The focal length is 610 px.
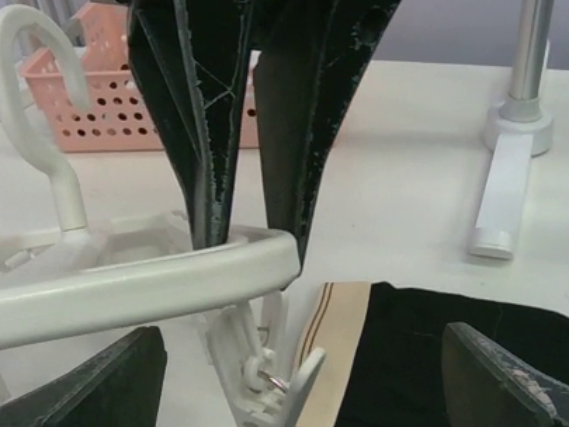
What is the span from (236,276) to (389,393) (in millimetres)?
221

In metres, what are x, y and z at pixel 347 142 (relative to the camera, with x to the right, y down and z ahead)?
(0.059, -0.064, 0.565)

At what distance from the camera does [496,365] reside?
10.7 cm

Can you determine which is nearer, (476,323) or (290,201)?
(290,201)

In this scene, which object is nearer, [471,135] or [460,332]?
[460,332]

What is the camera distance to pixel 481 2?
2.272 ft

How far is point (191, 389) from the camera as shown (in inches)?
13.84

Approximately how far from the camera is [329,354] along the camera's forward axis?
354 mm

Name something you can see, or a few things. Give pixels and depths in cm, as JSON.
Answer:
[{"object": "clip", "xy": [274, 392], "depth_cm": 16.6}]

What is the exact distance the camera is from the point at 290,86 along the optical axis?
169 mm

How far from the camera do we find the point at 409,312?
0.374 metres

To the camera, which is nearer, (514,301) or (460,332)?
(460,332)

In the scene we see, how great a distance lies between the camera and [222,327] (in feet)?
0.514

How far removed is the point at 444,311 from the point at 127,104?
1.108 ft

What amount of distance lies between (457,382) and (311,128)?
7.5cm

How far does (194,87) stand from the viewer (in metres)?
0.150

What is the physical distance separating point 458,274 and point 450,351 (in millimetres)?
288

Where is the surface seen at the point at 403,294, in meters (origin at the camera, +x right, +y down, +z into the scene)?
(0.077, 0.053, 0.387)
